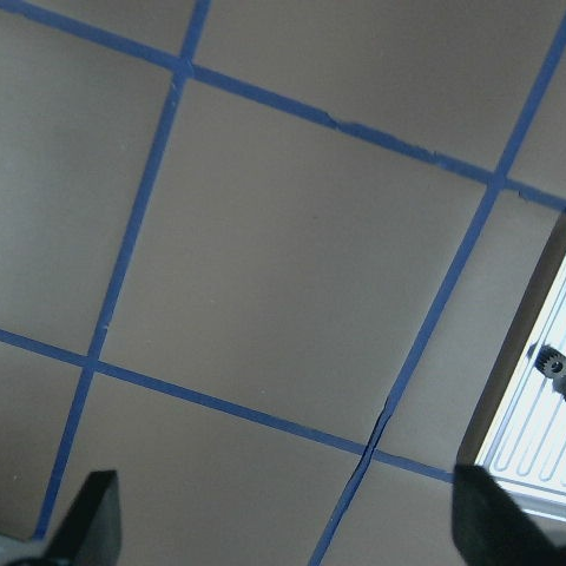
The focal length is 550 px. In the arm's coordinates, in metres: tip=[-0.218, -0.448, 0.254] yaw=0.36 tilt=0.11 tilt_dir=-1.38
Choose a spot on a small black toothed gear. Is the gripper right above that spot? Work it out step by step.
Small black toothed gear: pixel (552, 362)
Going straight down, the gripper lands at: (263, 282)
Error right in the image ≈ 0.221 m
Error up in the image ≈ -0.066 m
Image right, in the arm's axes = (cos(yaw), sin(yaw)) = (cos(0.36), sin(0.36)) = (0.936, 0.352)
Image up, in the arm's axes = (-sin(yaw), cos(yaw)) = (-0.352, 0.936)
Move = error right · image right + error up · image up = 0.221 · (0.936, 0.352) + (-0.066) · (-0.352, 0.936) = (0.230, 0.016) m
Goal = tip + move = (-0.218, -0.448) + (0.230, 0.016) = (0.012, -0.432) m
Length of the move = √(0.230² + 0.016²) = 0.231 m
Lined up (within 0.02 m)? 0.231 ≥ 0.02, so no
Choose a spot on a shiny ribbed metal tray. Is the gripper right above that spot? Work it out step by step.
Shiny ribbed metal tray: pixel (547, 451)
Going straight down, the gripper lands at: (263, 282)
Error right in the image ≈ 0.232 m
Error up in the image ≈ -0.149 m
Image right, in the arm's axes = (cos(yaw), sin(yaw)) = (cos(0.36), sin(0.36)) = (0.936, 0.352)
Image up, in the arm's axes = (-sin(yaw), cos(yaw)) = (-0.352, 0.936)
Move = error right · image right + error up · image up = 0.232 · (0.936, 0.352) + (-0.149) · (-0.352, 0.936) = (0.270, -0.058) m
Goal = tip + move = (-0.218, -0.448) + (0.270, -0.058) = (0.052, -0.506) m
Length of the move = √(0.270² + (-0.058)²) = 0.276 m
Lined up (within 0.02 m)? 0.276 ≥ 0.02, so no
